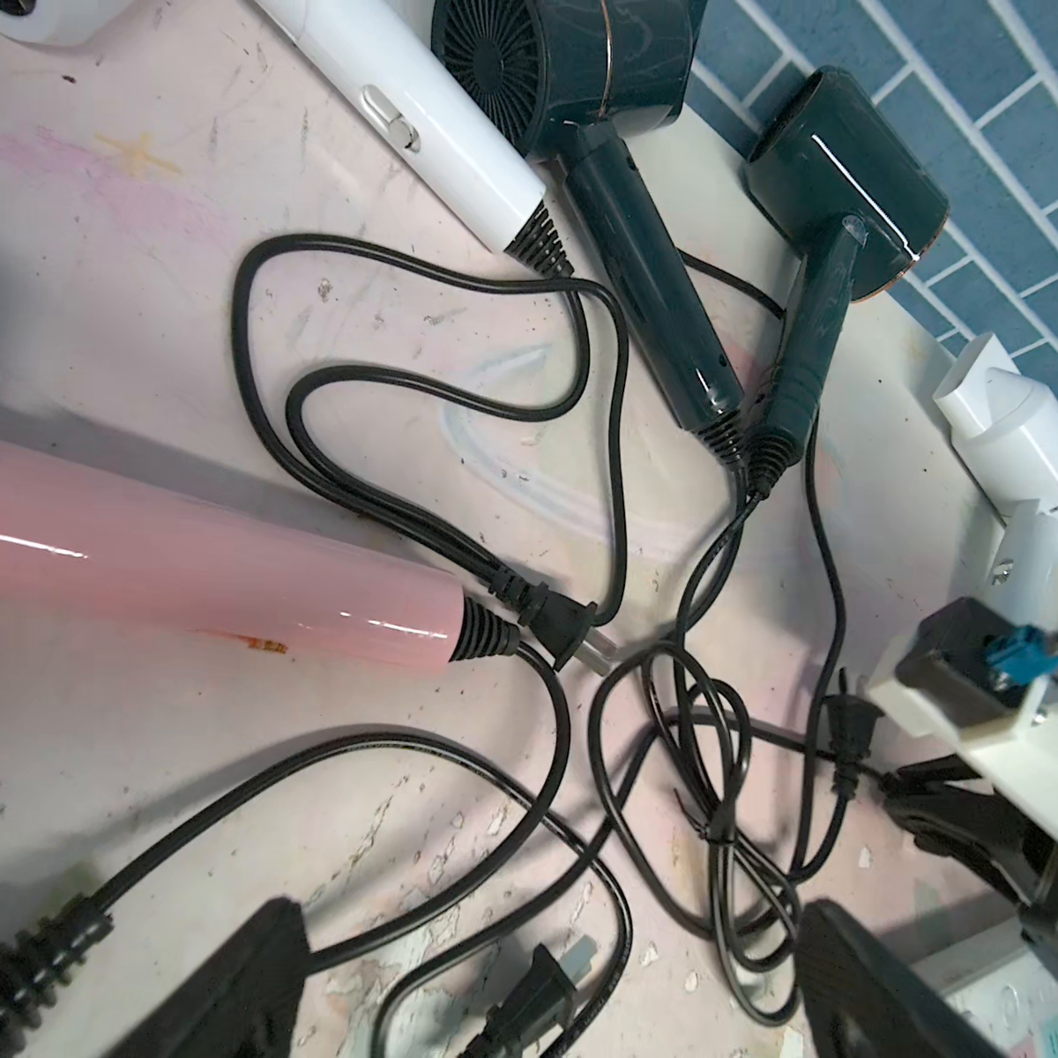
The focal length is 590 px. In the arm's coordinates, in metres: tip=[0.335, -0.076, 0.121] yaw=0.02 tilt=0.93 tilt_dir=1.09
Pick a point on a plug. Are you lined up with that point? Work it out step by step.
Plug: at (541, 997)
Going straight down, the gripper lands at: (365, 841)
Gap right in the image ≈ 0.052 m
Gap up in the image ≈ -0.043 m
Image right, in the arm's axes = (cos(yaw), sin(yaw)) = (cos(0.02), sin(0.02)) = (1.000, 0.020)
Image up, in the arm's axes = (-sin(yaw), cos(yaw)) = (-0.020, 1.000)
Move = gap right * image right + gap up * image up = 0.052 * (1.000, 0.020) + (-0.043) * (-0.020, 1.000) = (0.053, -0.042) m
New position = tip + move = (0.335, -0.076) + (0.053, -0.042) = (0.388, -0.118) m
Distance to move = sqrt(0.053^2 + (-0.042)^2) = 0.068 m
Lined up (within 0.02 m)? 0.068 >= 0.02, so no
